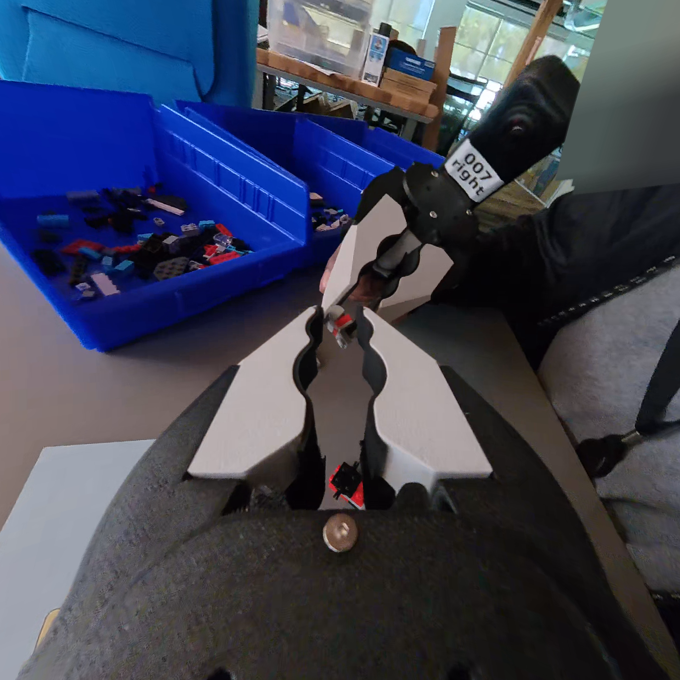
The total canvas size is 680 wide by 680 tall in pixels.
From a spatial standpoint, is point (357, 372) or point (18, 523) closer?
point (18, 523)

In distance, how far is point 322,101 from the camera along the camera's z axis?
2.543m

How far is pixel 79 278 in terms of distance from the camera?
253 mm

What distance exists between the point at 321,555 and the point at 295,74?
1670 millimetres

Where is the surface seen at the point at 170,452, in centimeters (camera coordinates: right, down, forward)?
(-4.0, 2.7, 6.8)

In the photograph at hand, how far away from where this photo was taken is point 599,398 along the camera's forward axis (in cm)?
25.8

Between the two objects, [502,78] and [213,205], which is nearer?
[213,205]

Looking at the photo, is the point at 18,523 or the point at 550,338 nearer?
the point at 18,523

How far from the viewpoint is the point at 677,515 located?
0.190 metres

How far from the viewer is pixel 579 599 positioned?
0.046 metres

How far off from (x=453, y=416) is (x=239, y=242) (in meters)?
0.332

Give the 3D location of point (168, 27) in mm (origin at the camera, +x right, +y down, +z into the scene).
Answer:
(-218, -397, 363)

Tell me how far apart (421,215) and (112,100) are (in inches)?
15.59

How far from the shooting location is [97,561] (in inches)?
1.98

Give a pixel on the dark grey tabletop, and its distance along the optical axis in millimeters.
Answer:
(110,386), 201 millimeters

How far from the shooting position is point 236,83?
0.426 metres

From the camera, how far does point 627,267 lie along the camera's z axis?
0.256 m

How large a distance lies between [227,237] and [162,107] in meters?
0.176
